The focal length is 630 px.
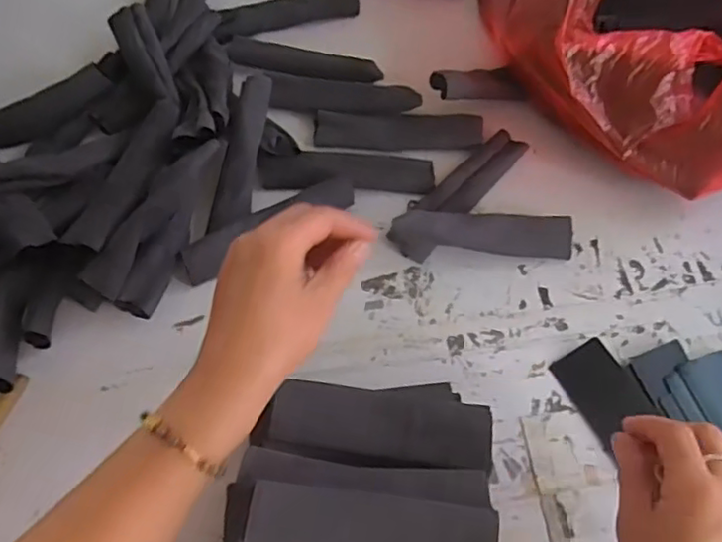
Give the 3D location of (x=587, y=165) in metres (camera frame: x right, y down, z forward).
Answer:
(0.202, -0.093, 0.558)

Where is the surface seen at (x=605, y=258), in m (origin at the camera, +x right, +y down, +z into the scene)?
(0.205, -0.011, 0.527)

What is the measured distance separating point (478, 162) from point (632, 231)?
0.473 feet

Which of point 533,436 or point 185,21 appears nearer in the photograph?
point 533,436

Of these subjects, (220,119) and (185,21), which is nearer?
(220,119)

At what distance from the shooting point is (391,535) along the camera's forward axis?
0.38 meters

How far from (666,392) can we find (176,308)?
38.3 centimetres

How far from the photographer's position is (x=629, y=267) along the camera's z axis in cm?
52.4

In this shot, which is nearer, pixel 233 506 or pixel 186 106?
pixel 233 506

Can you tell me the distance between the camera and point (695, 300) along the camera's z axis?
509 millimetres

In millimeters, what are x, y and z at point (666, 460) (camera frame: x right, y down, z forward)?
(172, 106, 353)

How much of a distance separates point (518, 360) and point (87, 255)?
338 mm

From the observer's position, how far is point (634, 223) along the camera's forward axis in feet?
1.77

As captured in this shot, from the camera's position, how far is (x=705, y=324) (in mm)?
500

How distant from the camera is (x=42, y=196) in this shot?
0.52 m

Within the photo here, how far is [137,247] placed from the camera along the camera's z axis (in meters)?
0.49

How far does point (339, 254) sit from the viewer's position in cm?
38.8

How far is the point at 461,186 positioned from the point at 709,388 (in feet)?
0.82

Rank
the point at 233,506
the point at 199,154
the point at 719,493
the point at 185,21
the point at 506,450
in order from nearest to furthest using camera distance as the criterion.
1. the point at 719,493
2. the point at 233,506
3. the point at 506,450
4. the point at 199,154
5. the point at 185,21

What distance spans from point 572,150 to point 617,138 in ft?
0.23

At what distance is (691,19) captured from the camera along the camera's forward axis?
0.61m

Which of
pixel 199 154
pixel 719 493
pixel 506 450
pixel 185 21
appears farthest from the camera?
pixel 185 21

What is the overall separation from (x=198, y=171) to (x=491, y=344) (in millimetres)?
271
